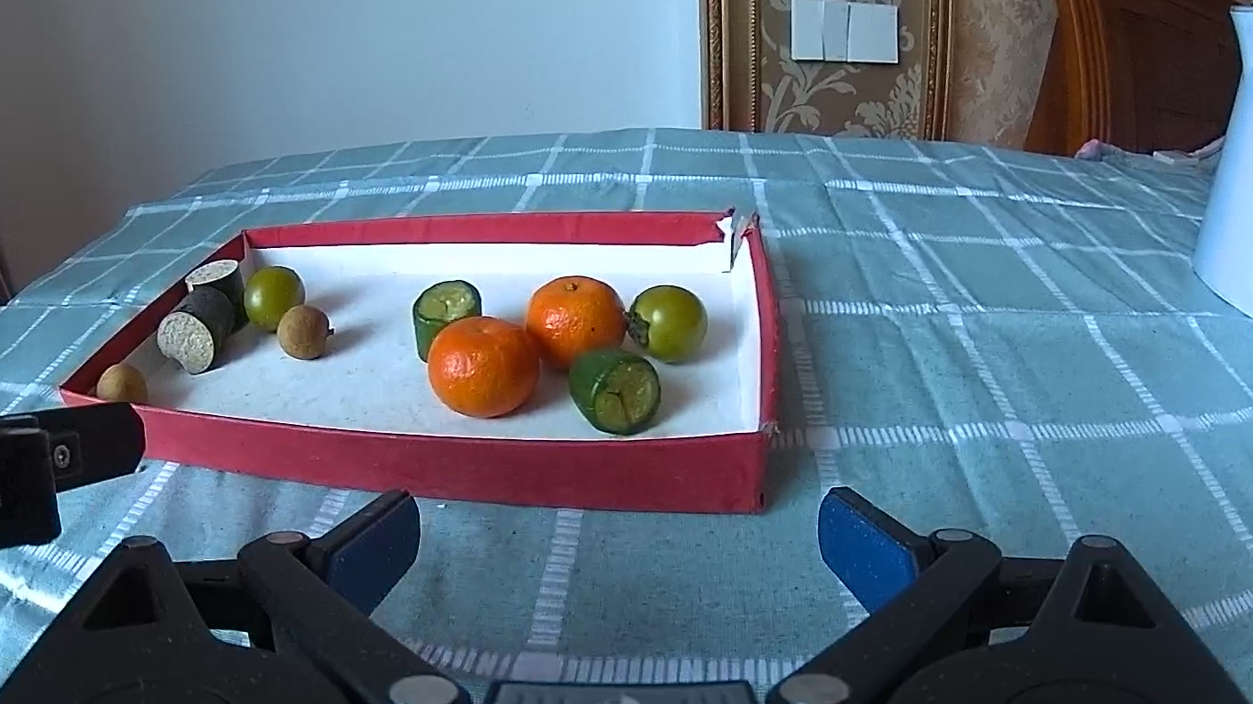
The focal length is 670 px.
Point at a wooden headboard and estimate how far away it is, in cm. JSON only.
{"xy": [1143, 60], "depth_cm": 84.6}
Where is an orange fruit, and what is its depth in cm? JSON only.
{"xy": [481, 361], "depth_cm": 24.5}
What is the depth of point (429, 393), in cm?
27.6
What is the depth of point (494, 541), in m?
0.206
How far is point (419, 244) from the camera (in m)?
0.371
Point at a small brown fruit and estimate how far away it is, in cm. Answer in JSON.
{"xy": [303, 333], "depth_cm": 28.8}
